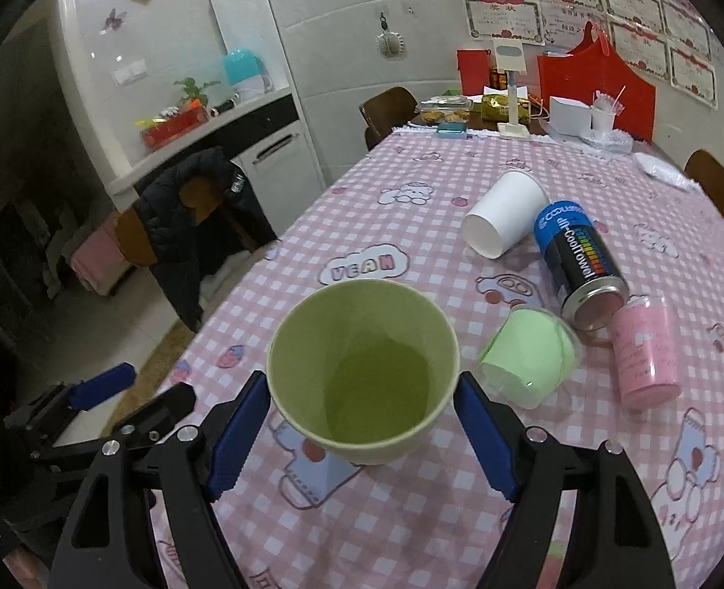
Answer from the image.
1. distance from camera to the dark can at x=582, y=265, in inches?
about 7 in
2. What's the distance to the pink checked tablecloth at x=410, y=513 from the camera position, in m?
about 0.15 m
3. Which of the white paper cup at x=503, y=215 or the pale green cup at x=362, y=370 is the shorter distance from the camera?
the pale green cup
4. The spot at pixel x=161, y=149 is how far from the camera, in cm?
about 73 cm
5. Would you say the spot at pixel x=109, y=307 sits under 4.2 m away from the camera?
yes
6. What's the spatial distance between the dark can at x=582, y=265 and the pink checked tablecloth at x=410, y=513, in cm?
about 21 cm
